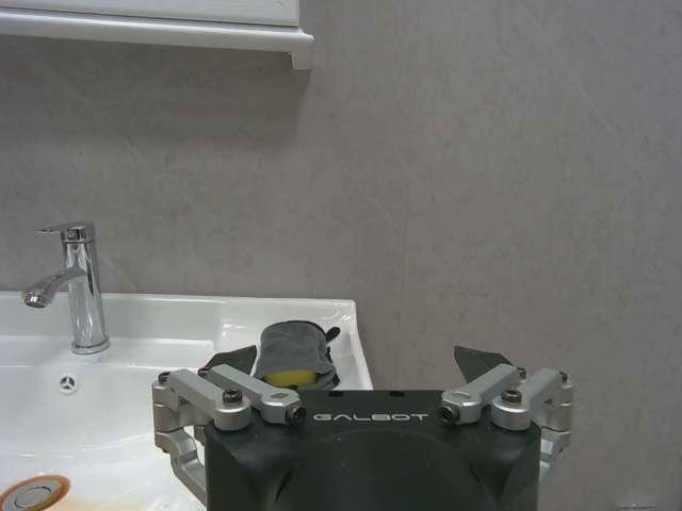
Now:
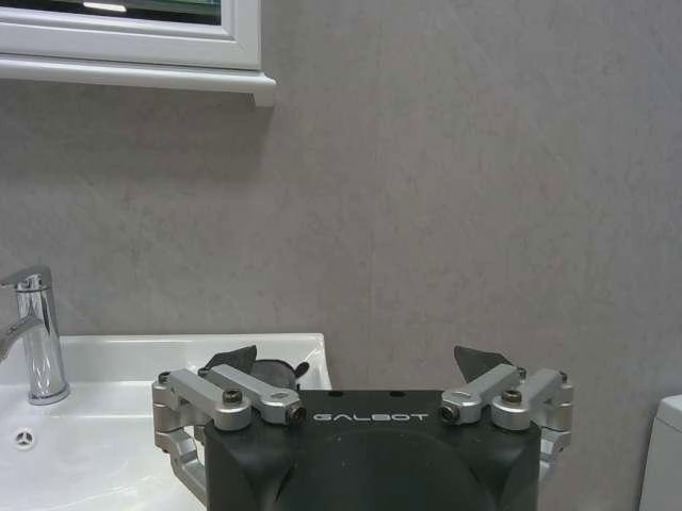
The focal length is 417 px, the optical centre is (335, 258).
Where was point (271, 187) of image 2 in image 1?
[306, 152]
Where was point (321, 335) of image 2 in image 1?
[353, 302]
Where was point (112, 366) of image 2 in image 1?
[149, 323]
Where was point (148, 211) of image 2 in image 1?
[187, 173]
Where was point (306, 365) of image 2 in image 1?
[337, 330]
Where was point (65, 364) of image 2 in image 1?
[106, 319]
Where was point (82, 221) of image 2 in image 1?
[124, 182]
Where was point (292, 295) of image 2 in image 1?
[325, 261]
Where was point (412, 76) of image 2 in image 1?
[452, 38]
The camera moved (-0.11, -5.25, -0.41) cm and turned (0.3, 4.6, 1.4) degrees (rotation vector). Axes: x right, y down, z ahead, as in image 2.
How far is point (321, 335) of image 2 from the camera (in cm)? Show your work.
In image 1: (353, 302)
Lens distortion: small
With the camera's turn undone = (353, 302) rotated by (-0.3, -4.6, -1.4) degrees = (321, 304)
Parallax in y = 304 − 335 = -31 px
Pixels from centre = 304 − 258 = 46 px
Depth = (focal length × move down − pixels from centre × move ahead) ÷ parallax = (417 × (-5.25) − 46 × (-0.41)) ÷ (-31) = (-2189.25 − (-18.86)) ÷ (-31) = -2170.39 ÷ (-31) = 70.0 cm
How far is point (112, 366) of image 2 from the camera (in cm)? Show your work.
In image 1: (149, 323)
Lens distortion: small
With the camera's turn undone = (149, 323) rotated by (-0.3, -4.6, -1.4) degrees = (109, 333)
Parallax in y = 333 − 366 = -33 px
Pixels from centre = 333 − 258 = 75 px
Depth = (focal length × move down − pixels from centre × move ahead) ÷ parallax = (417 × (-5.25) − 75 × (-0.41)) ÷ (-33) = (-2189.25 − (-30.75)) ÷ (-33) = -2158.5 ÷ (-33) = 65.4 cm
